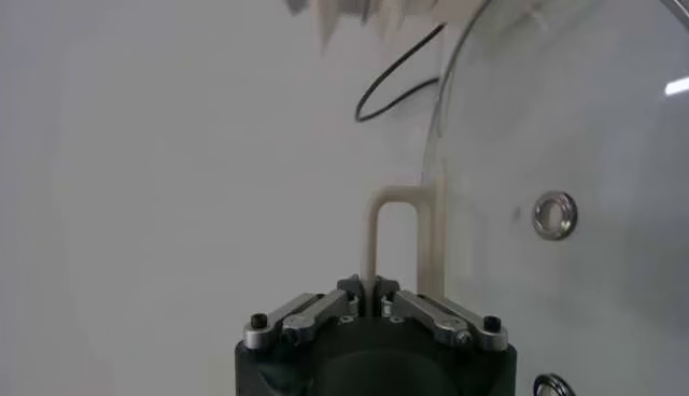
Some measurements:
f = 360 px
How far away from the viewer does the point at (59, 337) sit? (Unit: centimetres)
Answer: 52.8 cm
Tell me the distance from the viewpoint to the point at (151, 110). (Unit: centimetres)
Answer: 55.2 cm
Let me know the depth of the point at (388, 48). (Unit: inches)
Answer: 23.1 in
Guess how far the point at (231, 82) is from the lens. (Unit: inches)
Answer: 22.2 in
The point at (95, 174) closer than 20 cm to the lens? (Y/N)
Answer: N
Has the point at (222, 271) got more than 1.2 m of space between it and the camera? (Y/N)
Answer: N
